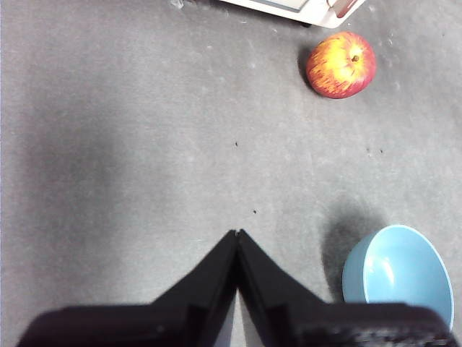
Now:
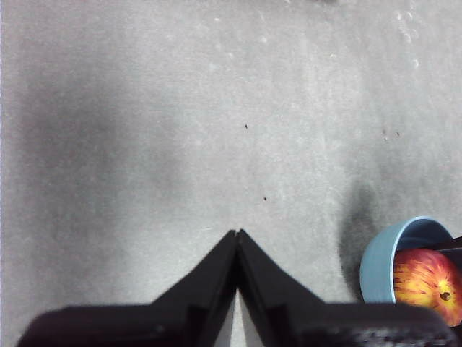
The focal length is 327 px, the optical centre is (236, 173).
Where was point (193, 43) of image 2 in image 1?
[186, 68]
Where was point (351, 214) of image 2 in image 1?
[338, 227]
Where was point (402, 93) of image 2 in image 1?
[384, 113]
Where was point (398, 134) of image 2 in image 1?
[381, 151]
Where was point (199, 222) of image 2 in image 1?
[191, 233]
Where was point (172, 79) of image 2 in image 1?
[167, 100]
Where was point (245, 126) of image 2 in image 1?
[235, 143]
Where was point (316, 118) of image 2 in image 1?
[303, 136]
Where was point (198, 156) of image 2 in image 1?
[191, 171]
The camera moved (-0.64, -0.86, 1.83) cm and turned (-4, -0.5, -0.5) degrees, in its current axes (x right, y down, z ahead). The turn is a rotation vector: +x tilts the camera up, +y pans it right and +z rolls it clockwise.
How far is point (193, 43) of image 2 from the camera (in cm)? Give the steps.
Match in image 1: (186, 68)
Lens distortion: small
Without the rotation = (186, 68) rotated by (4, 0.5, 0.5) degrees = (189, 42)
Parallax in x = 189 − 193 = -4 px, too small to triangulate
Estimated depth ≈ 32.0 cm
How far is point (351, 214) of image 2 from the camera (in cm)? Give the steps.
Match in image 1: (338, 227)
Lens distortion: small
Without the rotation = (338, 227) rotated by (4, 0.5, 0.5) degrees = (340, 205)
Parallax in x = 340 − 351 = -11 px
Pixels from centre = 340 − 236 = 104 px
Depth = (focal length × move right − pixels from centre × move ahead) / parallax = (327 × (-0.64) − 104 × 1.83) / (-11) = (-209.28 − 190.32) / (-11) = -399.6 / (-11) = 36.3 cm
